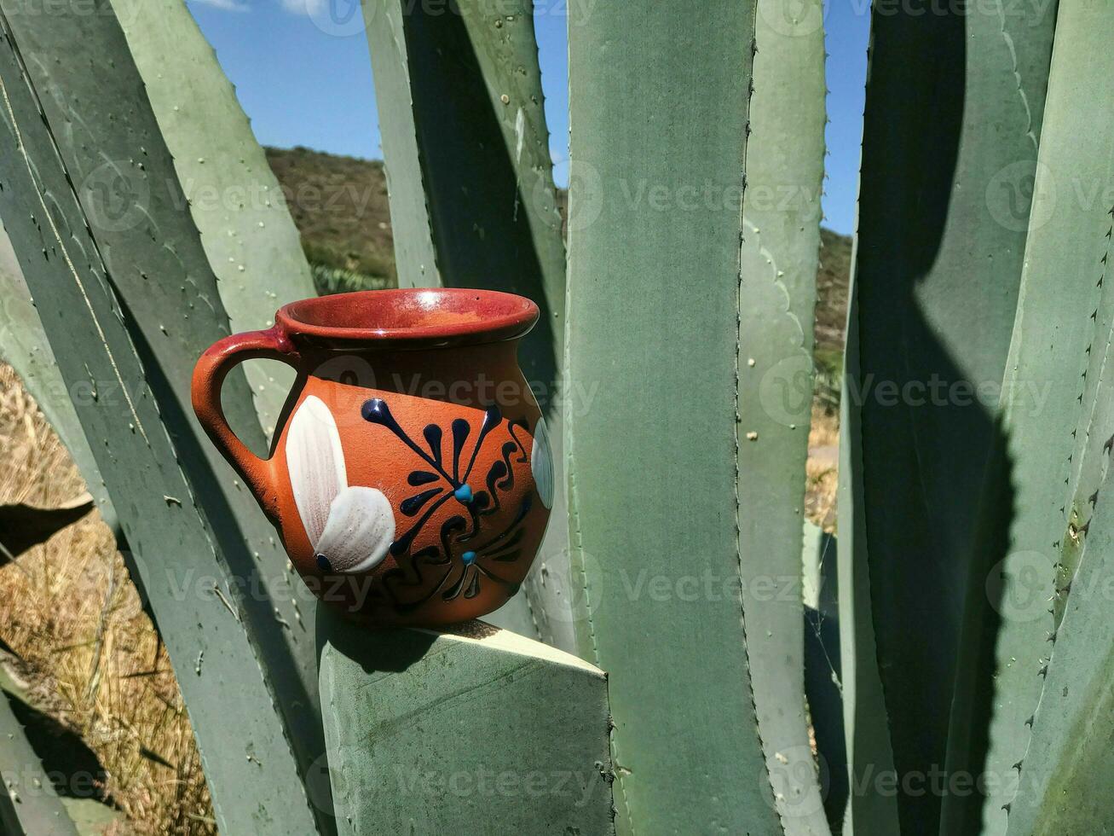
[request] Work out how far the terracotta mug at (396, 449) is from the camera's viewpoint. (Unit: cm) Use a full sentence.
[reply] The distance from the camera to the terracotta mug at (396, 449) is 46.9 cm.
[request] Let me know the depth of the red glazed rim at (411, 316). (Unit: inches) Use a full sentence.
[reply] Along the camera's viewing axis, the red glazed rim at (411, 316) is 20.6 in out.
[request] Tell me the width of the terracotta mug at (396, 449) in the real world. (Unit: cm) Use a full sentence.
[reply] A gripper closing on the terracotta mug at (396, 449) needs an opening of about 11.0 cm.
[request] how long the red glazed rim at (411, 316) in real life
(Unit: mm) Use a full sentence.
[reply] The object referred to as the red glazed rim at (411, 316) is roughly 87 mm long.
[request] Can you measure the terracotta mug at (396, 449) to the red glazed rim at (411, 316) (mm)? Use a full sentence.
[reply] The Euclidean distance from the terracotta mug at (396, 449) to the red glazed rim at (411, 316) measures 71 mm.
